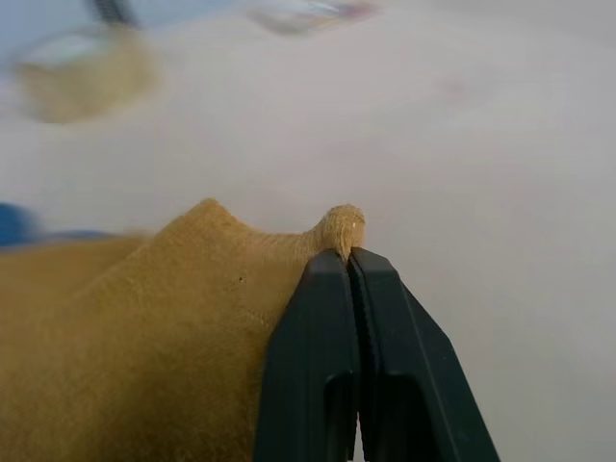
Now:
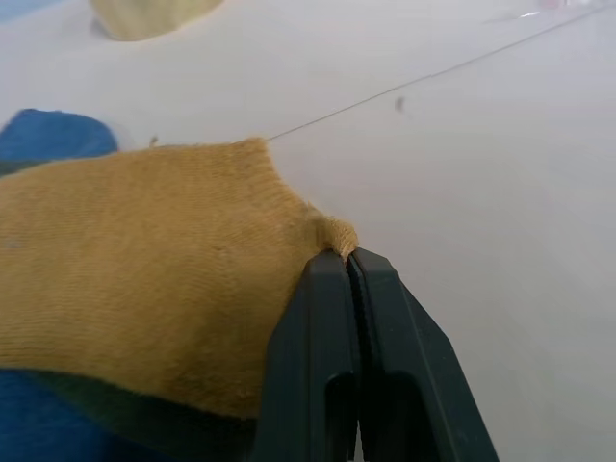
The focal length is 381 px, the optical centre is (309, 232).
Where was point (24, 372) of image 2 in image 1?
out of view
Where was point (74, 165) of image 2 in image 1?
out of view
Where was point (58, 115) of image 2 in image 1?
out of view
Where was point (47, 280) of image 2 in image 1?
out of view
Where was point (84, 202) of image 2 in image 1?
out of view
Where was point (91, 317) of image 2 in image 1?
out of view
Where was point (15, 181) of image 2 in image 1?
out of view
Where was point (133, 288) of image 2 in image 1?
out of view
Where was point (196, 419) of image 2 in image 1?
out of view
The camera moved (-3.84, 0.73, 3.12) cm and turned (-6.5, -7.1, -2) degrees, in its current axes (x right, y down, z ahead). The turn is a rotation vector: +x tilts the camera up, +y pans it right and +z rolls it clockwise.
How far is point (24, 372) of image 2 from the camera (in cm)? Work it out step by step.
Match in image 1: out of view, so can't triangulate
Depth by eye: about 9.2 cm
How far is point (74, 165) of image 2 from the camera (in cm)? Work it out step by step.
Match in image 1: out of view, so can't triangulate
Depth by eye: about 13.1 cm
